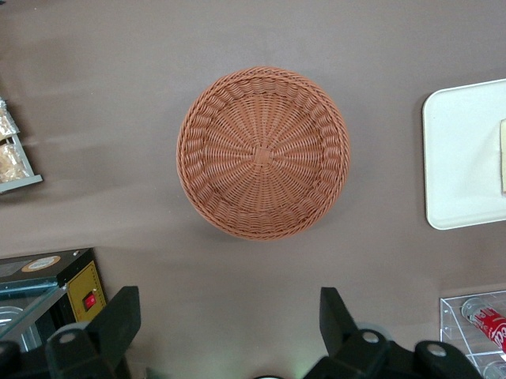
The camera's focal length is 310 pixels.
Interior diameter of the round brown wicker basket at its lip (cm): 27.4 centimetres
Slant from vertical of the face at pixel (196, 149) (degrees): 35°
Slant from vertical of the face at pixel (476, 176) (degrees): 90°
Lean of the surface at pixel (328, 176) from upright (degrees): 33°
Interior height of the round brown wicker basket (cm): 4.7 centimetres
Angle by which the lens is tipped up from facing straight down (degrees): 13°
